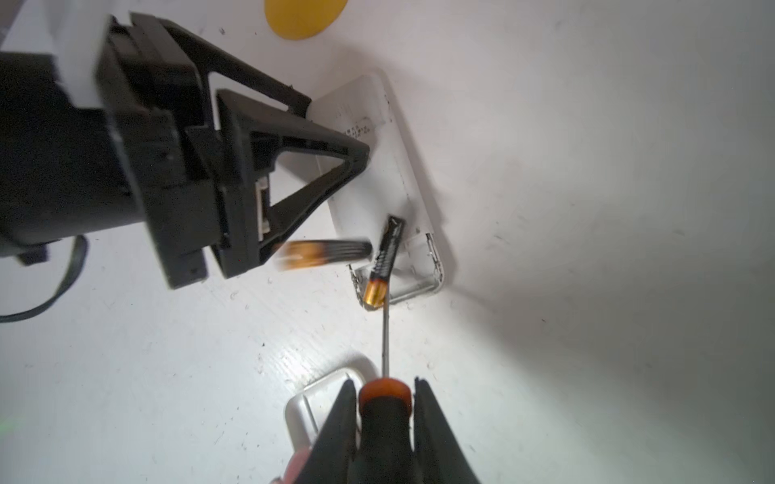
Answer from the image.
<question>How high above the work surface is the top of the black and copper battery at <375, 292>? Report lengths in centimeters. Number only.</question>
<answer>2.5</answer>
